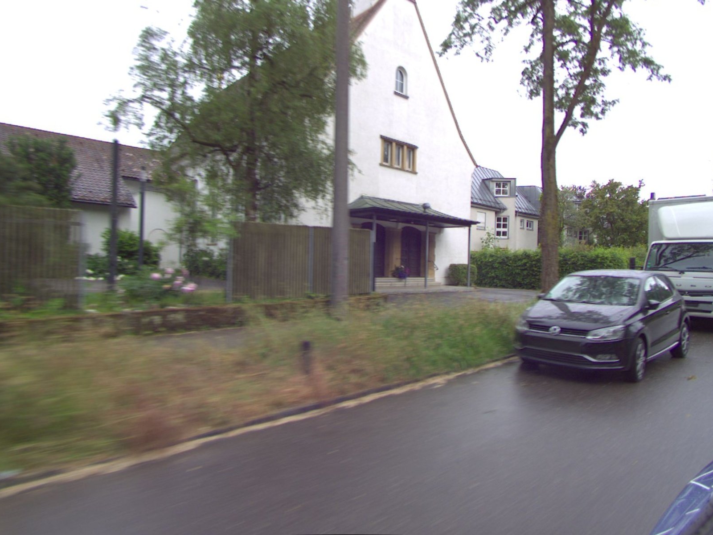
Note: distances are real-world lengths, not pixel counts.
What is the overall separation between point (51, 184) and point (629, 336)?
19.2 m

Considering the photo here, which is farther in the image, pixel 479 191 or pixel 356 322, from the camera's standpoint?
pixel 479 191

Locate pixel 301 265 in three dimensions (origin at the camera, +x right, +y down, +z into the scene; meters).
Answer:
(-1.27, -0.05, 10.07)

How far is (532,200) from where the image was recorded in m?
40.9

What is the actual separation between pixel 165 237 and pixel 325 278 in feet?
11.8

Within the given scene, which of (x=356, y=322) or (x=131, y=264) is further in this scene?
(x=131, y=264)

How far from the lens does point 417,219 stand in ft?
63.8

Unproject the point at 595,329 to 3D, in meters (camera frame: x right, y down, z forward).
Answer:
(3.17, 0.79, 5.96)

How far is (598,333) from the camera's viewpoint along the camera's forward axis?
583 centimetres

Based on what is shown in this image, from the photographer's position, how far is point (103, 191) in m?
19.4

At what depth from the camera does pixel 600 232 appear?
40.9 meters

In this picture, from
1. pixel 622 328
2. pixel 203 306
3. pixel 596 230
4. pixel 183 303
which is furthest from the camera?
pixel 596 230

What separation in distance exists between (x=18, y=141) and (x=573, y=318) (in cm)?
1930

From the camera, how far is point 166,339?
7.18 metres

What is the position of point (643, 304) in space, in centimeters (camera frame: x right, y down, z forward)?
(402, 50, 629)

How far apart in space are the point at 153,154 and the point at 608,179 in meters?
42.8

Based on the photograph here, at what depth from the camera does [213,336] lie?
7.55 meters

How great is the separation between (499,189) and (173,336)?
1354 inches

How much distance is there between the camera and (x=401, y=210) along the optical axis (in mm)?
17591

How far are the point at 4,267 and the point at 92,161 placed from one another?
1873 centimetres

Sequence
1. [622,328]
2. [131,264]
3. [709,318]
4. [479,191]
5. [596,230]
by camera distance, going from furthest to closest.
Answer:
1. [596,230]
2. [479,191]
3. [131,264]
4. [709,318]
5. [622,328]

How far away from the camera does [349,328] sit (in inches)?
269

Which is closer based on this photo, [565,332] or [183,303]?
[565,332]
